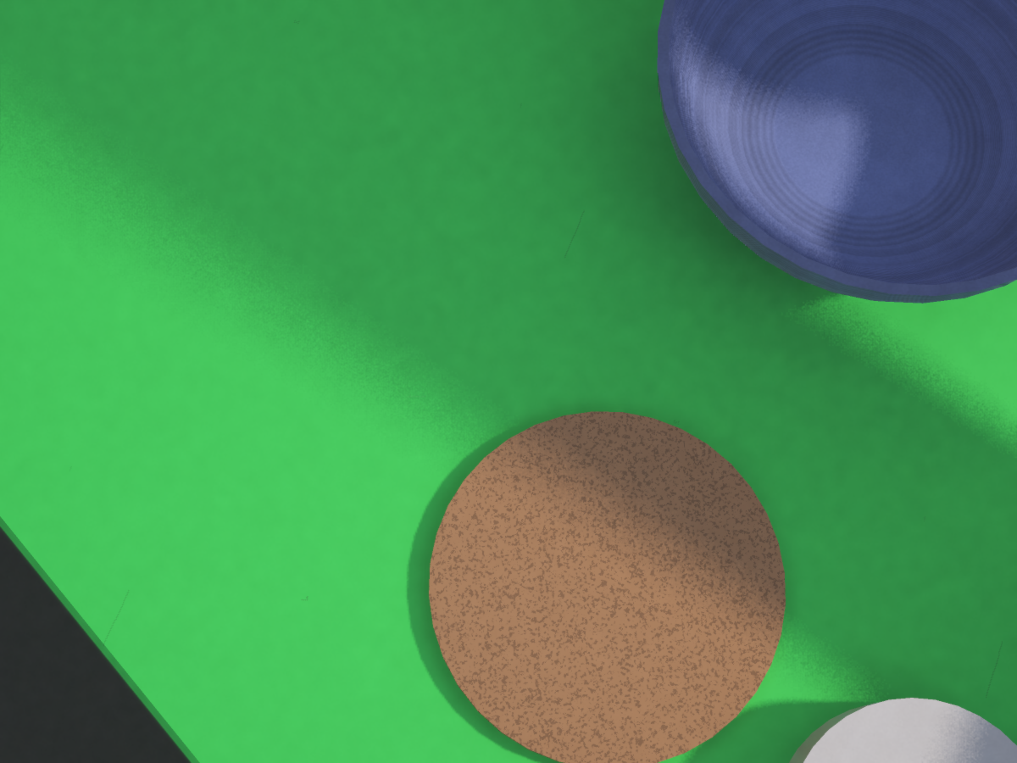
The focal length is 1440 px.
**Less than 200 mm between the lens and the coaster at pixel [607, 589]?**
No

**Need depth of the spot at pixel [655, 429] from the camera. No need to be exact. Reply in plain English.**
The scene depth at the spot at pixel [655, 429] is 409 mm.

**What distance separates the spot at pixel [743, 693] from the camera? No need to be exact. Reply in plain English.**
From where the picture was taken, the spot at pixel [743, 693] is about 389 mm away.

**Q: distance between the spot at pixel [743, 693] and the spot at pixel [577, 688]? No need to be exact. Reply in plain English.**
In the real scene, the spot at pixel [743, 693] and the spot at pixel [577, 688] are separated by 45 mm, point to point.

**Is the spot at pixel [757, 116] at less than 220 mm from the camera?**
No

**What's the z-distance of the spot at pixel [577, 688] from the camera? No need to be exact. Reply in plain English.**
Seen from the camera, the spot at pixel [577, 688] lies at a depth of 389 mm.

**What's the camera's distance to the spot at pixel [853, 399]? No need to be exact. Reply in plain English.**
The distance from the camera to the spot at pixel [853, 399] is 416 mm.

